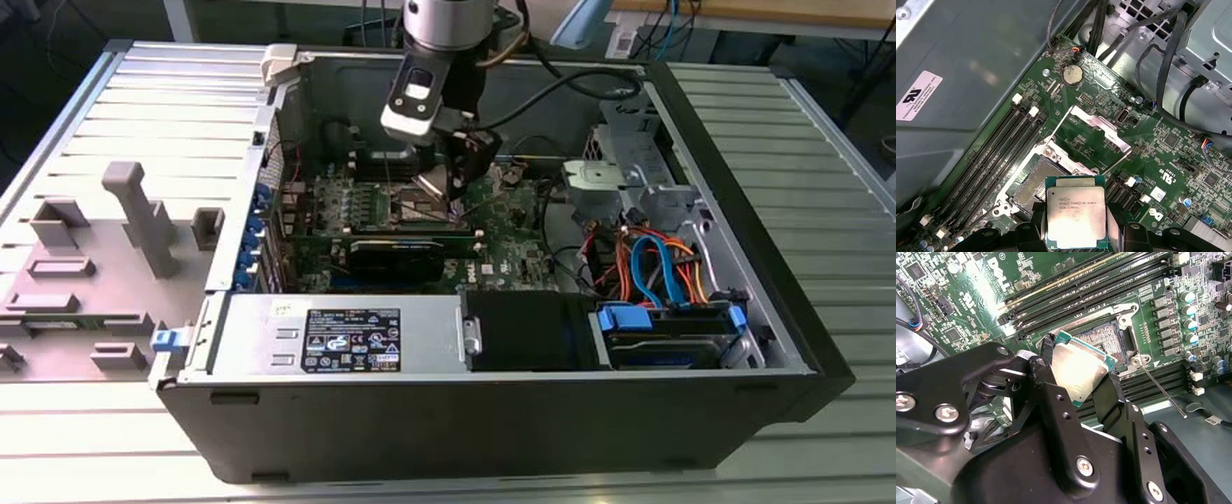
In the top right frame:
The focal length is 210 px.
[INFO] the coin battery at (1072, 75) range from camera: 8.3 inches
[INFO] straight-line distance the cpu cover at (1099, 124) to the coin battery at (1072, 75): 2.3 inches
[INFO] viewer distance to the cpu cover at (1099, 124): 8.4 inches
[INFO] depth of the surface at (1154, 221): 8.4 inches
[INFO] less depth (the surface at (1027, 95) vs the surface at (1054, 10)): the surface at (1054, 10)
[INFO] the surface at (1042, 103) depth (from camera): 8.5 inches
